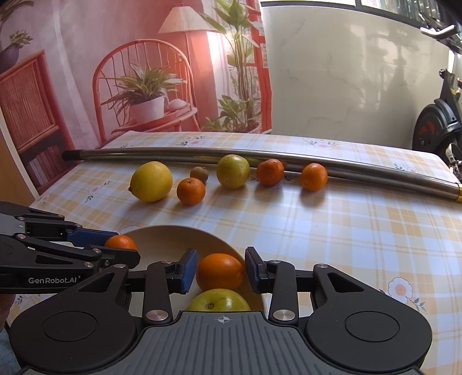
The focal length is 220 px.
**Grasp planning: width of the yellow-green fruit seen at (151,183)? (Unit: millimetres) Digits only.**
55

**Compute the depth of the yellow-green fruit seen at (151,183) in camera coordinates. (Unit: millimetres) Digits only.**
274

